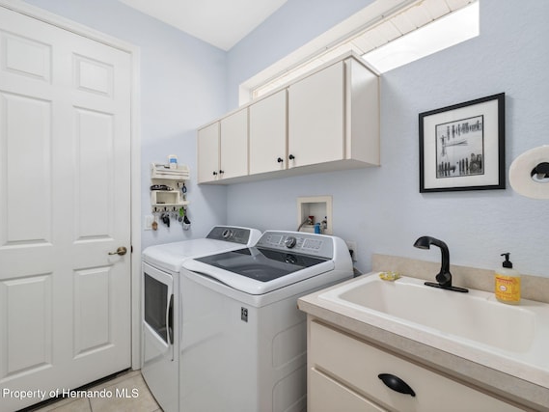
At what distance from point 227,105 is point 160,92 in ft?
2.23

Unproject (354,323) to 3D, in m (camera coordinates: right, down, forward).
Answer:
(0.27, 0.40, 0.88)

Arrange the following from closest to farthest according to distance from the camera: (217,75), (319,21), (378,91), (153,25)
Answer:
(378,91) < (319,21) < (153,25) < (217,75)

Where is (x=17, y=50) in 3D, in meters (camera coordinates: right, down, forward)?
(-1.60, -0.97, 1.59)

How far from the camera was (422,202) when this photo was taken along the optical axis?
4.42 ft

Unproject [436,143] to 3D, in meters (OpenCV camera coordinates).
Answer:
(0.81, -0.31, 1.29)

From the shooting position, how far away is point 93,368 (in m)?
1.84

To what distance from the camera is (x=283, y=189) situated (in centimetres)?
206

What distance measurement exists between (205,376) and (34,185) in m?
1.59

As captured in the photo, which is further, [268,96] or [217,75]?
[217,75]

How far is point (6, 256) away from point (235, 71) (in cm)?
229

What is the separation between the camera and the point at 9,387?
156 cm

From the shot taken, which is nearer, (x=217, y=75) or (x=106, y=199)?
(x=106, y=199)

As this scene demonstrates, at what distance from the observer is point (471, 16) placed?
1260 mm

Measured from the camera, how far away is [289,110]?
1.55 meters

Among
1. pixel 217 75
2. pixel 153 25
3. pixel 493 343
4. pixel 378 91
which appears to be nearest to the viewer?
pixel 493 343

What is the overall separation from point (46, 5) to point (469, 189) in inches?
108

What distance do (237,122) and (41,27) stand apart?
137 cm

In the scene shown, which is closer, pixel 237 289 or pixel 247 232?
pixel 237 289

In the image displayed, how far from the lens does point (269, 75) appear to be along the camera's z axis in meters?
2.31

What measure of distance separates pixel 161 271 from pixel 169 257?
0.11 meters

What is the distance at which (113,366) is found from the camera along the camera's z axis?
1920 mm

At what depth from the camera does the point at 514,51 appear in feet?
3.60
